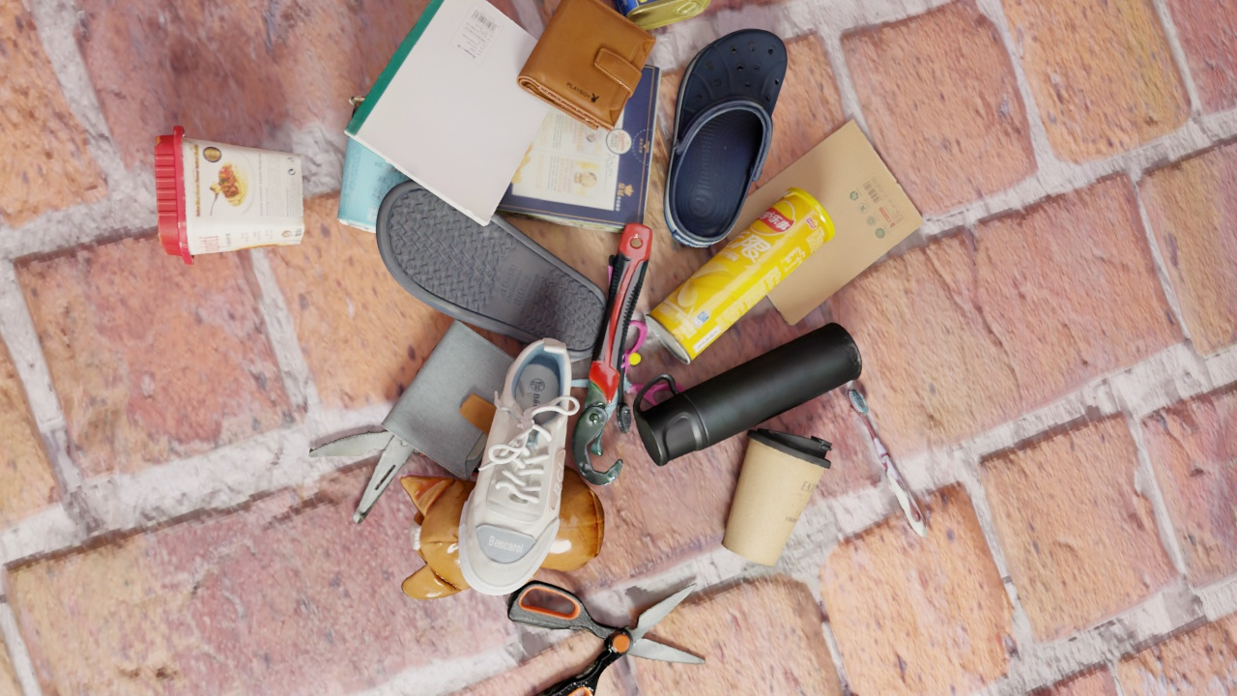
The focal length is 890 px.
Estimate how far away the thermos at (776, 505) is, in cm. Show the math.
Edges: (793, 434), (761, 565)
Real size parallel to the image plane: about 14.2 cm
Size in the image = sqrt((793 - 761)^2 + (565 - 434)^2) = 135 px
Depth = focal length * real size / size in the image = 890 * 14.2 / 135 = 93.6 cm
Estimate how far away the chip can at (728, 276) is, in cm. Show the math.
Edges: (663, 345), (822, 206)
Real size parallel to the image plane: about 22.4 cm
Size in the image = sqrt((822 - 663)^2 + (345 - 206)^2) = 211 px
Depth = focal length * real size / size in the image = 890 * 22.4 / 211 = 94.5 cm
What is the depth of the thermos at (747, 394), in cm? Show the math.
Edges: (637, 430), (855, 342)
Real size parallel to the image plane: about 25.0 cm
Size in the image = sqrt((855 - 637)^2 + (430 - 342)^2) = 235 px
Depth = focal length * real size / size in the image = 890 * 25.0 / 235 = 94.7 cm
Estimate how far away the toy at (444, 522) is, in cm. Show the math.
Edges: (411, 537), (605, 528)
Real size parallel to the image plane: about 18.9 cm
Size in the image = sqrt((605 - 411)^2 + (537 - 528)^2) = 194 px
Depth = focal length * real size / size in the image = 890 * 18.9 / 194 = 86.7 cm
